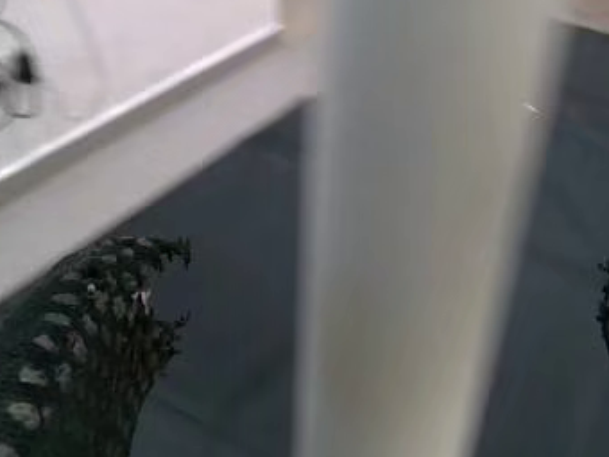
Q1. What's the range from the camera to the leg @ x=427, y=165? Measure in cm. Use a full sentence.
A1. The distance between the lens and the leg @ x=427, y=165 is 10.8 centimetres.

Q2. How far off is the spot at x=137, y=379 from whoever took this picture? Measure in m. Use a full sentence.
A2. In this image, the depth of the spot at x=137, y=379 is roughly 0.084 metres.

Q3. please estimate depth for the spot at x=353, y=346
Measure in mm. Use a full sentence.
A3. In camera coordinates, the spot at x=353, y=346 has a depth of 130 millimetres.

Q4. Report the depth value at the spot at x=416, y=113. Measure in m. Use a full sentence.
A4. The camera sees the spot at x=416, y=113 at a depth of 0.104 metres.

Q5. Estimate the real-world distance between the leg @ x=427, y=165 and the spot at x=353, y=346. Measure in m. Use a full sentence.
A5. Going straight from the leg @ x=427, y=165 to the spot at x=353, y=346 covers 0.039 metres.

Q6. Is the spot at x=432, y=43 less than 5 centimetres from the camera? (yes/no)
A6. no

